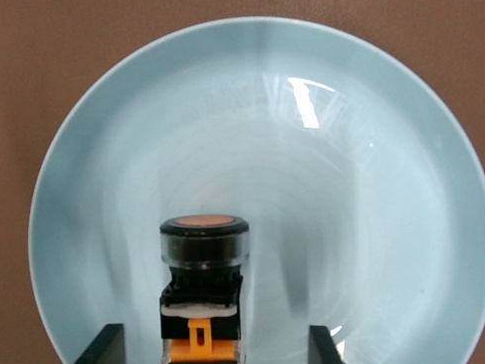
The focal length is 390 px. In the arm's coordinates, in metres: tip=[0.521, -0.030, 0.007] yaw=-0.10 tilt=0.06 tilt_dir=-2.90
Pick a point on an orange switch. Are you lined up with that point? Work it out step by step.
Orange switch: at (203, 302)
Where the gripper would land: (216, 352)
Error right in the image ≈ -0.001 m
Error up in the image ≈ 0.030 m
Image right, in the arm's axes = (cos(yaw), sin(yaw)) = (cos(-0.10), sin(-0.10)) = (0.995, -0.100)
Image up, in the arm's axes = (-sin(yaw), cos(yaw)) = (0.100, 0.995)
Move = error right × image right + error up × image up = -0.001 × (0.995, -0.100) + 0.030 × (0.100, 0.995) = (0.002, 0.030) m
Goal = tip + move = (0.521, -0.030) + (0.002, 0.030) = (0.523, 0.000) m
Distance to move = √(0.002² + 0.030²) = 0.030 m
Lined up (within 0.02 m)? 0.030 ≥ 0.02, so no
